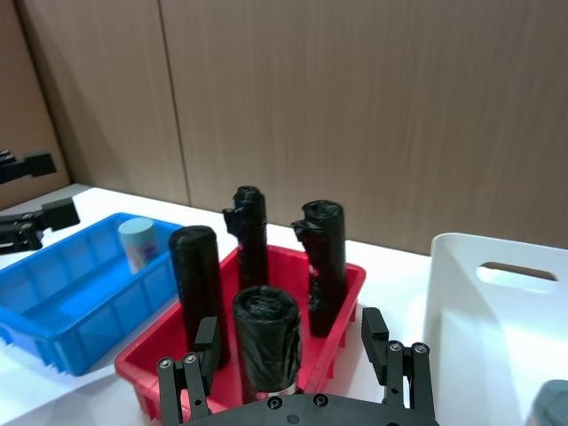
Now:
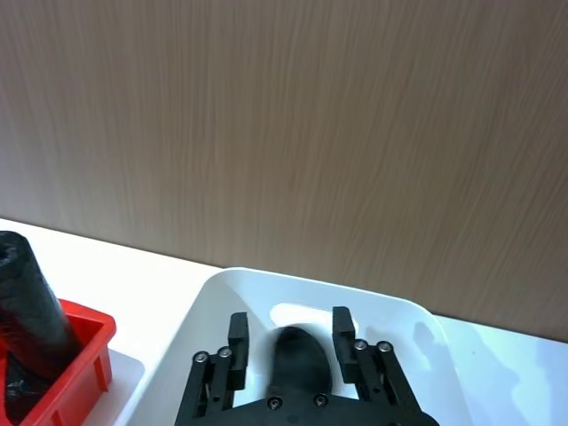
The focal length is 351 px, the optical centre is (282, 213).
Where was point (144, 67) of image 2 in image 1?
[360, 100]
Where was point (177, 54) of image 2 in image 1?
[386, 88]
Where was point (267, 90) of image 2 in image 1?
[459, 107]
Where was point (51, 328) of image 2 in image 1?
[341, 265]
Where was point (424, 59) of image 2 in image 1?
out of view
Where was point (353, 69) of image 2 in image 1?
[537, 83]
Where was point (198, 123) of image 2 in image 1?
[398, 137]
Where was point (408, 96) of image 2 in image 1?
out of view
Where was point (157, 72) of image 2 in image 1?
[370, 102]
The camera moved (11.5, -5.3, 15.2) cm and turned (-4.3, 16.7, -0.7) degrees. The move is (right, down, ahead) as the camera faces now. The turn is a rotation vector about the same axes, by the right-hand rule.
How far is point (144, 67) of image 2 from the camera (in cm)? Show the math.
Same point in image 1: (360, 100)
Lens distortion: small
Corrected for the turn = (360, 100) rotated by (4.3, -16.7, 0.7) degrees = (259, 73)
Disparity in x = 259 - 144 = 115 px
Pixels from centre = 259 - 282 = -23 px
Depth = (focal length * move right - pixels from centre * move ahead) / disparity = (351 * 11.5 - (-23) * 15.2) / 115 = (4036.5 - (-349.6)) / 115 = 4386.1 / 115 = 38.1 cm
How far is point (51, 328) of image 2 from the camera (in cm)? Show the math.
Same point in image 1: (341, 265)
Lens distortion: small
Corrected for the turn = (341, 265) rotated by (4.3, -16.7, 0.7) degrees = (237, 238)
Disparity in x = 237 - 51 = 186 px
Pixels from centre = 237 - 282 = -45 px
Depth = (focal length * move right - pixels from centre * move ahead) / disparity = (351 * 11.5 - (-45) * 15.2) / 186 = (4036.5 - (-684)) / 186 = 4720.5 / 186 = 25.4 cm
